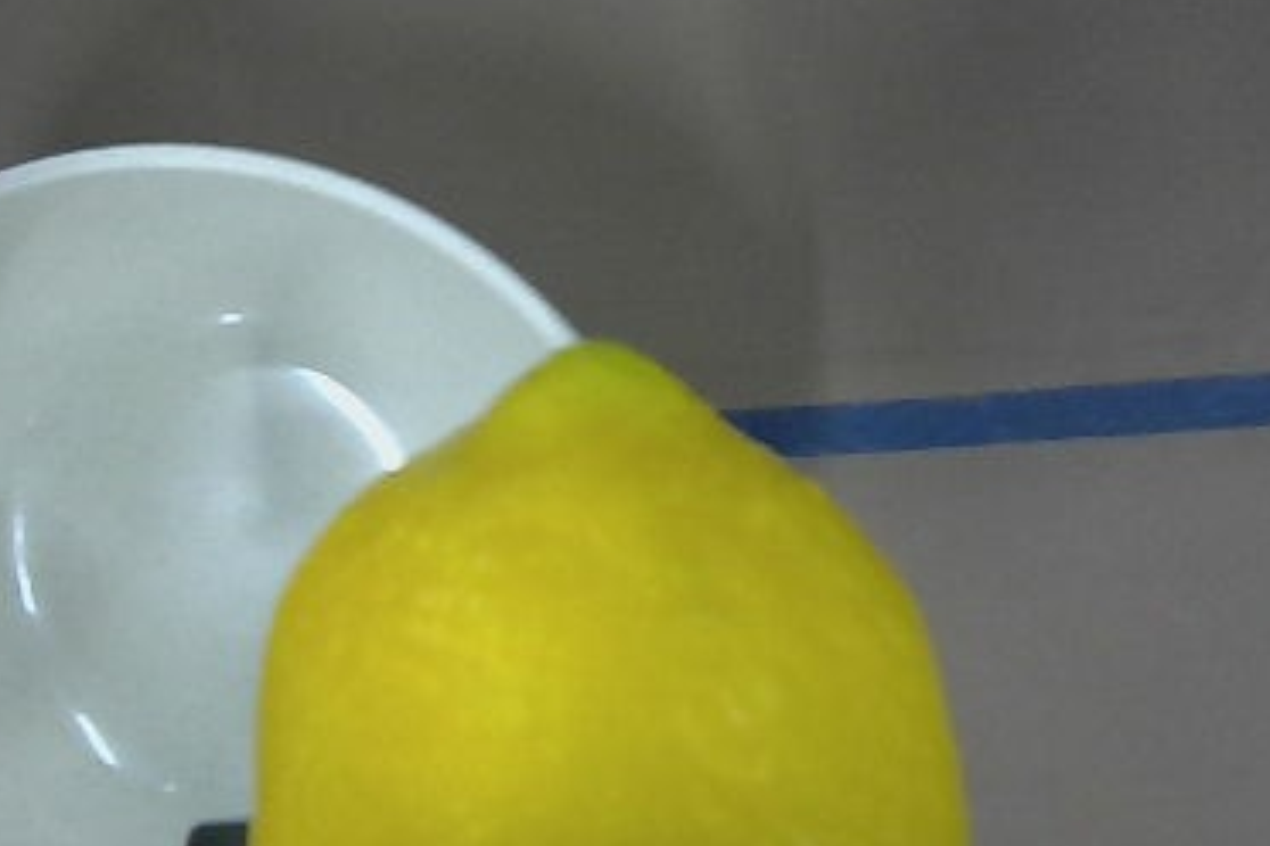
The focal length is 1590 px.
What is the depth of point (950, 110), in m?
0.28
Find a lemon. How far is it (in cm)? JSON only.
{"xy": [609, 840], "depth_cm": 12.1}
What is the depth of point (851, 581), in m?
0.13
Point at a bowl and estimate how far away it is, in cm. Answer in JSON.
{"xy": [39, 455], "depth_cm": 29.5}
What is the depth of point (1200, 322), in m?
0.29
